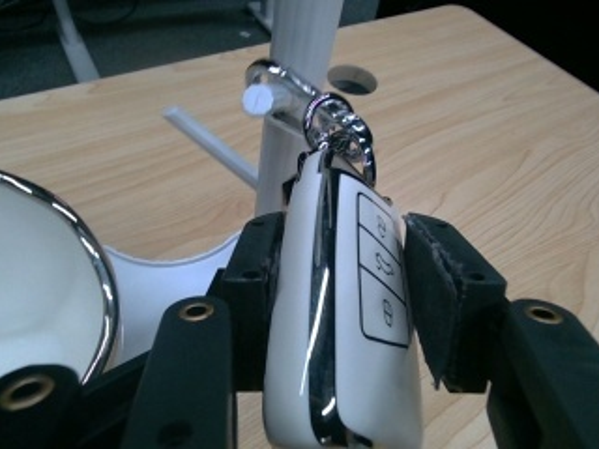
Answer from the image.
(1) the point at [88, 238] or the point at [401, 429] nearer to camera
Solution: The point at [401, 429] is closest.
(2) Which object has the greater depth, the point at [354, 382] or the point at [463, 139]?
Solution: The more distant is the point at [463, 139].
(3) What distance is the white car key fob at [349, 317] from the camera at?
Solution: The camera is 7.9 centimeters from the white car key fob at [349, 317].
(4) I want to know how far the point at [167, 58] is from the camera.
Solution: The depth is 146.9 centimeters.
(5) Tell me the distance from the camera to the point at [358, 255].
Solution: The camera is 9.0 centimeters from the point at [358, 255].
